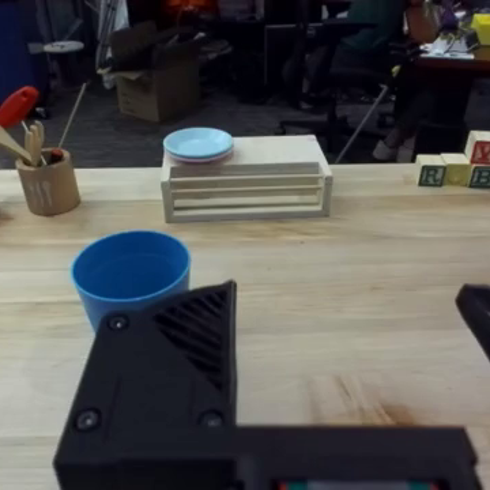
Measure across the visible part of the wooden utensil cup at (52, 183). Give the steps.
Physical size ≈ 5.7 cm
Endpoints: (24, 190), (76, 178)
Size in pixels = √((76 - 24)² + (190 - 178)²) = 53 px
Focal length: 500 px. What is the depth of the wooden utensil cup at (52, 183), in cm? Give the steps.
Depth = focal length × physical size / size in pixels = 500 × 5.7 / 53 = 53.8 cm
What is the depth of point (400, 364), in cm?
38.4
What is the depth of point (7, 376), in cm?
37.8
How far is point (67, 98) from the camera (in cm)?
351.3
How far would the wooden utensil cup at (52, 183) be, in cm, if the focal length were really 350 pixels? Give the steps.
Depth = focal length × physical size / size in pixels = 350 × 5.7 / 53 = 37.6 cm
